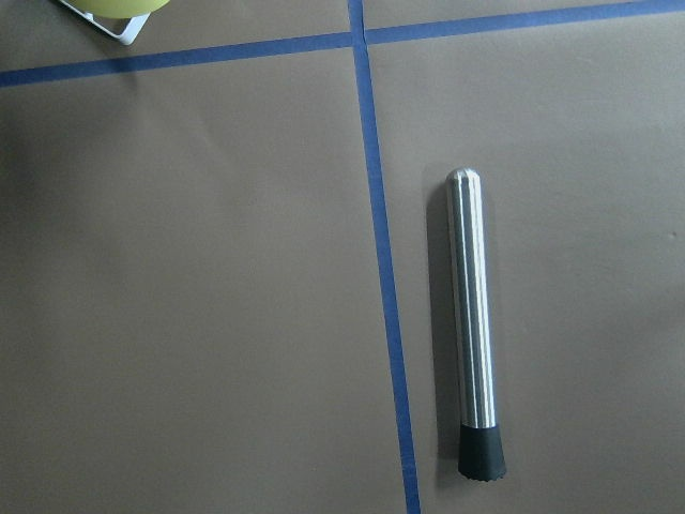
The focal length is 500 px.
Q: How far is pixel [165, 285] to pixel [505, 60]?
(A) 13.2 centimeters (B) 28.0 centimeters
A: B
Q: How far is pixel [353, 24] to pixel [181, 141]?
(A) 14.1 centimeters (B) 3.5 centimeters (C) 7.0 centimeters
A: A
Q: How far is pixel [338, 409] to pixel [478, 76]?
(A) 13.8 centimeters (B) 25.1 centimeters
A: B
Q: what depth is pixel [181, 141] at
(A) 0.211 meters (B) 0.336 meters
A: B
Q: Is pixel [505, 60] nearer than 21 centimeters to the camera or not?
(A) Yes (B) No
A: B
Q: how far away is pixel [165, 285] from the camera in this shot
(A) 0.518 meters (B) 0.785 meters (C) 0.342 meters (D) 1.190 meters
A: C
